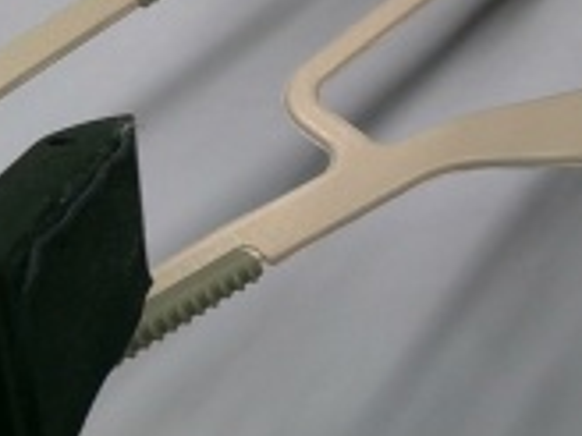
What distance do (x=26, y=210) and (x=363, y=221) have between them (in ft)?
0.432

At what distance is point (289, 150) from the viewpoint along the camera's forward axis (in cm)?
22.3

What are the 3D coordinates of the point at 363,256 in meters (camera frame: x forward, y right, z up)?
(0.200, 0.019, -0.010)

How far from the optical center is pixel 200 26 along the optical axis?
0.847 ft

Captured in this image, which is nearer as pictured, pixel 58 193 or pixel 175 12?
pixel 58 193

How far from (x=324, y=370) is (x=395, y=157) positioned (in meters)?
0.067

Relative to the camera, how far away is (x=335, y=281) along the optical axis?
0.197 metres

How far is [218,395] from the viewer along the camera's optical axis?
0.613 feet

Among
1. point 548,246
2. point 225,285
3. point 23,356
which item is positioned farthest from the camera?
point 548,246

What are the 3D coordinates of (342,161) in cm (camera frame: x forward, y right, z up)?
(14.0, 1.0, 1.0)

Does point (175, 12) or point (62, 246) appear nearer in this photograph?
point (62, 246)

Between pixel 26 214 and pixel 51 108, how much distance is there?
7.00 inches

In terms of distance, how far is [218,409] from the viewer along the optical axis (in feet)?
0.607

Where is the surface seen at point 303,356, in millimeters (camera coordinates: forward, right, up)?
(188, 3, -33)

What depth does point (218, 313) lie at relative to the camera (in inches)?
7.81

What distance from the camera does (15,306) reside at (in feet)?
0.244

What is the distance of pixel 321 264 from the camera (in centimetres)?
20.1

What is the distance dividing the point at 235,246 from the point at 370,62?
12.3cm

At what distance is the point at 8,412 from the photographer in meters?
0.076

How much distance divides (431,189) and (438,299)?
0.033m

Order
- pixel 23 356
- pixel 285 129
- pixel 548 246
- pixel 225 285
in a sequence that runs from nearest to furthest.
pixel 23 356 < pixel 225 285 < pixel 548 246 < pixel 285 129

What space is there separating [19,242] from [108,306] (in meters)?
0.020

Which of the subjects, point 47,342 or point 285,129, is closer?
point 47,342
